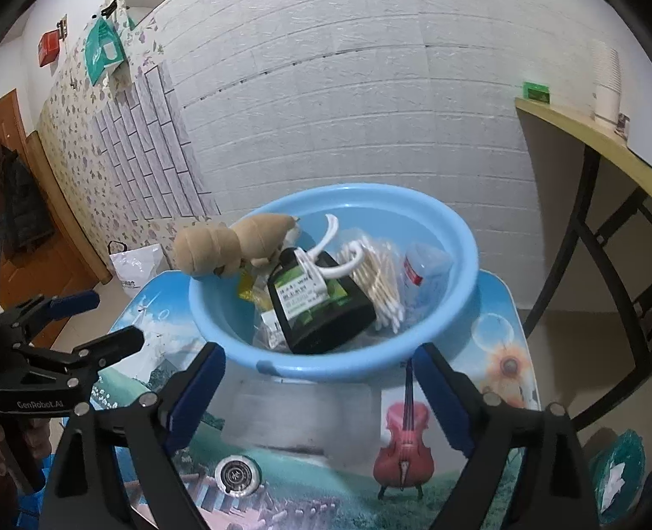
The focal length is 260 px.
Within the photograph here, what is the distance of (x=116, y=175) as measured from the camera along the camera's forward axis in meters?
0.884

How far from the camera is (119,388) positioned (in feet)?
0.766

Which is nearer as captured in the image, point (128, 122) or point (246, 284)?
point (246, 284)

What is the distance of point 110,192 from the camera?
3.211 feet

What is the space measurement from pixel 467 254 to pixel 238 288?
0.210 metres

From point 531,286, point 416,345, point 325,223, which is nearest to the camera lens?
point 416,345

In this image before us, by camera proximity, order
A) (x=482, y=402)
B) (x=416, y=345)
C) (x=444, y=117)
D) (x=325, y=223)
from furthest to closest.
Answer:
(x=444, y=117), (x=325, y=223), (x=416, y=345), (x=482, y=402)

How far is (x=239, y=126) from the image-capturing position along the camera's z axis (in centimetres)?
62.0

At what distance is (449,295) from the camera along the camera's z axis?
0.548 ft

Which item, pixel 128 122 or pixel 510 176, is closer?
pixel 510 176

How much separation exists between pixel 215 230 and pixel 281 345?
0.374 ft

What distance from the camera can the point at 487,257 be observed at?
25.81 inches

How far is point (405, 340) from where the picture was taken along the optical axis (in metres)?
0.133

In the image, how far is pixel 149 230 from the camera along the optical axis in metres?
1.069

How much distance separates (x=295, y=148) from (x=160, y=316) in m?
0.510

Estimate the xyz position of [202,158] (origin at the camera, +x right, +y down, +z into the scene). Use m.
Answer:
(-0.391, -0.342, 0.722)

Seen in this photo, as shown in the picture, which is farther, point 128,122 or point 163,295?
point 128,122

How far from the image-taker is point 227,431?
0.163 metres

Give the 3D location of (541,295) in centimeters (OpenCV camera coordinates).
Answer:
(61.5, 8.3, 55.6)

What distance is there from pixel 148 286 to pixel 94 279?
6.678 feet

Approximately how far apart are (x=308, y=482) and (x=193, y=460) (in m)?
0.108

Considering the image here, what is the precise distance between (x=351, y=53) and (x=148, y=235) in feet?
3.950

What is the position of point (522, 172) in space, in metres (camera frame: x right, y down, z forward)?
(0.475, -0.225, 0.471)
